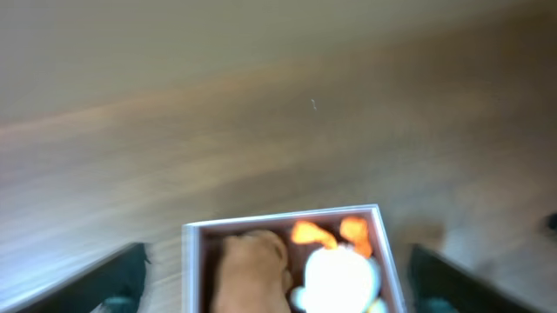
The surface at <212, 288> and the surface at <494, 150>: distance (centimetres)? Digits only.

46.6

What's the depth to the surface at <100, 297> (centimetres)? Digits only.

6.7

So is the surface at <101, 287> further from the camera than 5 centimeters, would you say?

Yes.

